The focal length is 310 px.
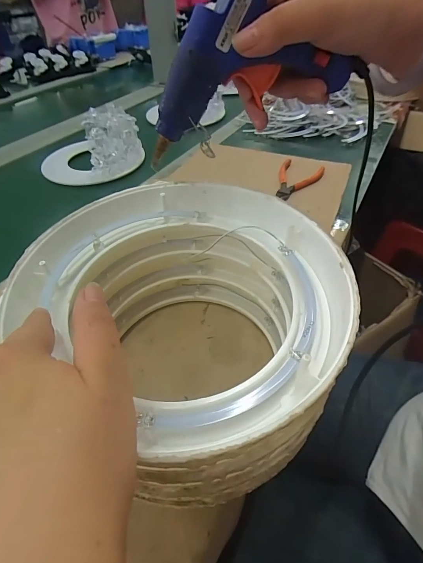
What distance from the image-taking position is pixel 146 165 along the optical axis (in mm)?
621

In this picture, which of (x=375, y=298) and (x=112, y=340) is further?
(x=375, y=298)

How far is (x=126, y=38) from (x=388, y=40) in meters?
1.441

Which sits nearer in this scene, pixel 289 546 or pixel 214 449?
pixel 214 449

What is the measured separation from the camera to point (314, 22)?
17.1 centimetres

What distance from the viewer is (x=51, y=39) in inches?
53.04

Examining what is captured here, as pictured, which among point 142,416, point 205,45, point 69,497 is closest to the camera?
point 69,497

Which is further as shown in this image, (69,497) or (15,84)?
(15,84)

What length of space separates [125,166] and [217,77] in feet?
1.325

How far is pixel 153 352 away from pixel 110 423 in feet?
0.670

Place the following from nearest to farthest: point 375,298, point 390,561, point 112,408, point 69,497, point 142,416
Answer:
1. point 69,497
2. point 112,408
3. point 142,416
4. point 390,561
5. point 375,298

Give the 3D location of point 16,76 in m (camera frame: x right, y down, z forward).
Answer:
(-0.676, -0.710, 1.049)

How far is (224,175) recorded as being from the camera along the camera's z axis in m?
0.738

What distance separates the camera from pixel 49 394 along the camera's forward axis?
0.340 feet

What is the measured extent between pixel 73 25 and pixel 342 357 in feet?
5.892

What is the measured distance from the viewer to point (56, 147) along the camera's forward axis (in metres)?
0.647

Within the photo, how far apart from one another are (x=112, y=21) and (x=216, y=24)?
1719 mm

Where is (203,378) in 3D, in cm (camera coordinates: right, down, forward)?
(-0.8, 8.9, 28.8)

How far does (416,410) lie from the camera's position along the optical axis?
1.075 feet

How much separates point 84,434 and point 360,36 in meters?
0.246

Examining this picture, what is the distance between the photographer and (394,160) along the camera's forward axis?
76.3 centimetres

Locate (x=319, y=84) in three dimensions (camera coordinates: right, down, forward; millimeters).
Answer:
(73, -133, 210)

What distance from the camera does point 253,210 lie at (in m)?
0.270
